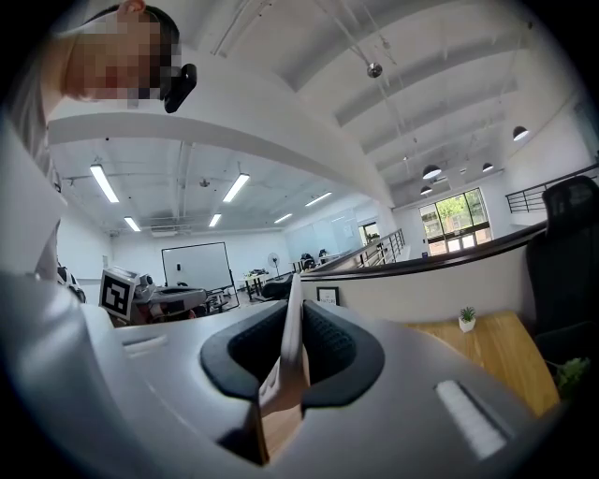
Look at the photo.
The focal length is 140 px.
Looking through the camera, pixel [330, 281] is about 0.82 metres away.
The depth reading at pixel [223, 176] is 3.43 metres.
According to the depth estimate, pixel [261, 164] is 3.46 metres from the camera.
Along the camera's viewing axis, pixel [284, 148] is 1.22 metres out.
